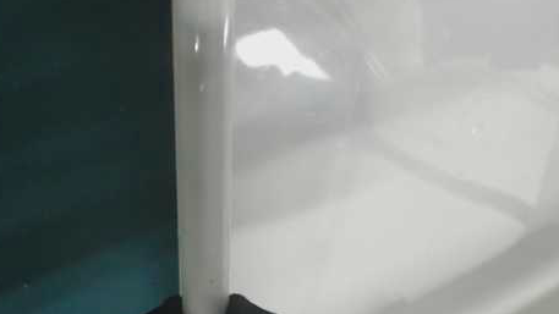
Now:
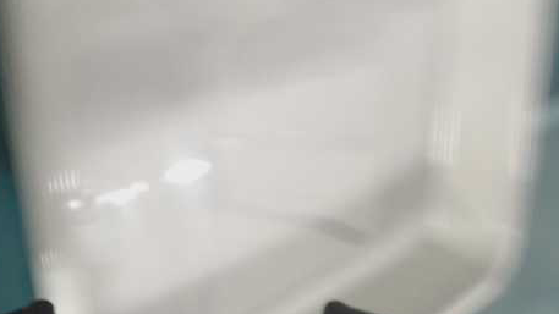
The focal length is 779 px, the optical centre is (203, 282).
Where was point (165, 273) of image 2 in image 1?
[362, 290]
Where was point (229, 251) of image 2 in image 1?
[435, 270]
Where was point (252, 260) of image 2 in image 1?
[458, 283]
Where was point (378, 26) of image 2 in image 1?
out of view
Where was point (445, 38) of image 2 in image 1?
out of view
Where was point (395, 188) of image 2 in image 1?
out of view
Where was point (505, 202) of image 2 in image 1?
out of view
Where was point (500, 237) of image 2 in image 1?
out of view
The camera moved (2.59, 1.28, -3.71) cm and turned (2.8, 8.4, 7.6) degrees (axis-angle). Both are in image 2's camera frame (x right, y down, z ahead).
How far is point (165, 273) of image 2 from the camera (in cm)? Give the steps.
Same point in image 1: (362, 290)
Lens distortion: small
With the camera's turn undone = (362, 290) rotated by (-2.8, -8.4, -7.6) degrees = (248, 314)
Parallax in x = 248 − 165 = 83 px
Pixels from centre = 248 − 203 = 45 px
Depth = (focal length × move right − pixels from centre × move ahead) / parallax = (779 × 2.59 − 45 × (-3.71)) / 83 = (2017.61 − (-166.95)) / 83 = 2184.56 / 83 = 26.3 cm
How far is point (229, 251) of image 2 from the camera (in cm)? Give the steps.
Same point in image 1: (435, 270)
Lens distortion: small
With the camera's turn undone = (435, 270) rotated by (-2.8, -8.4, -7.6) degrees = (314, 286)
Parallax in x = 314 − 229 = 85 px
Pixels from centre = 314 − 203 = 111 px
Depth = (focal length × move right − pixels from centre × move ahead) / parallax = (779 × 2.59 − 111 × (-3.71)) / 85 = (2017.61 − (-411.81)) / 85 = 2429.42 / 85 = 28.6 cm
